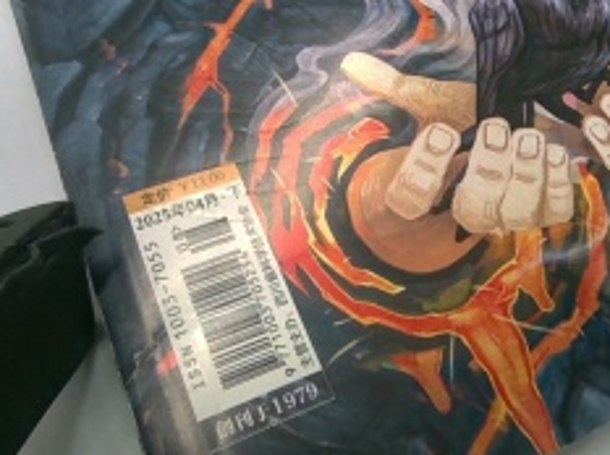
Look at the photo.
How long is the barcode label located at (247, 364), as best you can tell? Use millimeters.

44 millimeters.

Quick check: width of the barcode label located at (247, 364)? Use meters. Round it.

0.02 meters.

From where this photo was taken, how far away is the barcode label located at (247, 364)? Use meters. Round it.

0.09 meters.

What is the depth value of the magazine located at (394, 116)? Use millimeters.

107 millimeters.

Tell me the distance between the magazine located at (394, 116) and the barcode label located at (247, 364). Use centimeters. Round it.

5 centimeters.

